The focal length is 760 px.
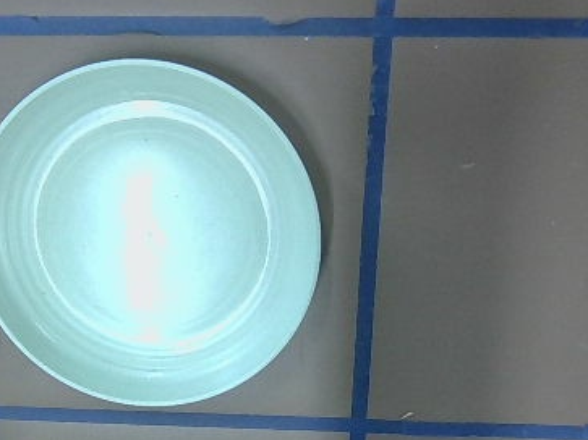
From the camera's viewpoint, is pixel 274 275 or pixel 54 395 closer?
pixel 274 275

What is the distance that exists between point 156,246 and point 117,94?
88 millimetres

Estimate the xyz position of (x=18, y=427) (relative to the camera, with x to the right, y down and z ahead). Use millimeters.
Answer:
(-178, 134, 471)

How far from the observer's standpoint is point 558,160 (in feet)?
1.416

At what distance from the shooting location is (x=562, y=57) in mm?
419

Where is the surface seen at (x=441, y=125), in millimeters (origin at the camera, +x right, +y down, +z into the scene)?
(80, -52, 428)

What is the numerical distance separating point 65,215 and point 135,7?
0.401 feet

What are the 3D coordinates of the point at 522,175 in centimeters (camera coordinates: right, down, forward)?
(12.6, -2.4, 43.4)

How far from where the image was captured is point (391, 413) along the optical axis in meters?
0.467

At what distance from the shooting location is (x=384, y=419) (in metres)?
0.469

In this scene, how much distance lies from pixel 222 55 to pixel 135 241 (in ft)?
0.380

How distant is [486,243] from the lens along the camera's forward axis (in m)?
0.443

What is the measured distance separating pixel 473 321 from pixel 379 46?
6.63 inches

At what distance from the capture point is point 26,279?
1.423ft

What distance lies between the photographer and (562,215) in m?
0.439

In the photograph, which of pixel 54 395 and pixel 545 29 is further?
pixel 54 395

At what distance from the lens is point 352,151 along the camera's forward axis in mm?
431

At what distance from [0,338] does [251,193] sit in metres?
0.185

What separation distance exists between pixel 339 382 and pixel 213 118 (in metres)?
0.178

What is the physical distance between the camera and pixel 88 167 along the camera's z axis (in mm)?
425

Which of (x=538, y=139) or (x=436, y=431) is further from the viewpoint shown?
(x=436, y=431)
